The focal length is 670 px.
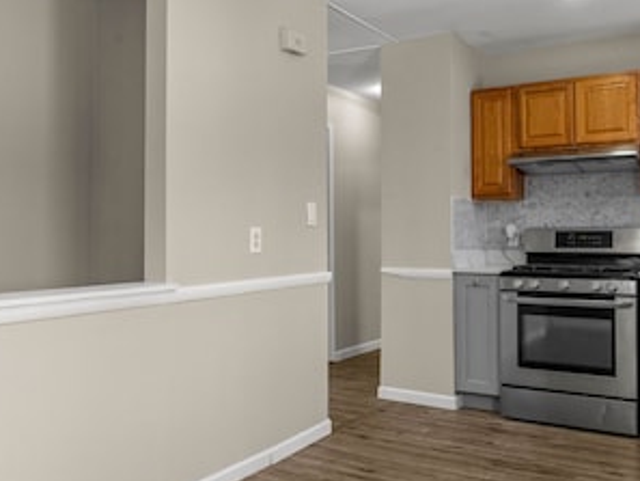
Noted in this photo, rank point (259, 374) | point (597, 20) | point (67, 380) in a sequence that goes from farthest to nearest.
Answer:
point (597, 20)
point (259, 374)
point (67, 380)

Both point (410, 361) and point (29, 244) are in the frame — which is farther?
point (410, 361)

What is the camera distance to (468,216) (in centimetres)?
478

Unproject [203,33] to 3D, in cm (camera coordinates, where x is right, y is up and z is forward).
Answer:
(-52, 93, 299)

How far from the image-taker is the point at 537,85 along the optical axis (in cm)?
456

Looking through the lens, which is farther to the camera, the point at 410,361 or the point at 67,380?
the point at 410,361

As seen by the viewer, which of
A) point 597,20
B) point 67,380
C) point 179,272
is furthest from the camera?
point 597,20

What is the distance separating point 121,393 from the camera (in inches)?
103

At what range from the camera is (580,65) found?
15.4ft

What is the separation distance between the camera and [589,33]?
14.8ft

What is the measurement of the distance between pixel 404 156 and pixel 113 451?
115 inches

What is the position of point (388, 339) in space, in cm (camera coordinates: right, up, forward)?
(49, -71, 479)

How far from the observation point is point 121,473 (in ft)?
8.60

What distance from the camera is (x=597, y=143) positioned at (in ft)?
14.3

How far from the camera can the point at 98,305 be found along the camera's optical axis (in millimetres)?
2511

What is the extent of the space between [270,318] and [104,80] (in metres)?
1.64

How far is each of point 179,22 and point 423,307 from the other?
2.64 m

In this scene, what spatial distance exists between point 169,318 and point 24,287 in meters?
1.06

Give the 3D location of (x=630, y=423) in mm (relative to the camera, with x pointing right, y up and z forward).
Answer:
(1801, -1063, 3932)

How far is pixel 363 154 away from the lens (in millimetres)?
6577

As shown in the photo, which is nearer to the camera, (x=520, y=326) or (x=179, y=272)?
(x=179, y=272)

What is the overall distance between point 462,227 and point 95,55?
262 centimetres

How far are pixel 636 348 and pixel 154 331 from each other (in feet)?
9.23
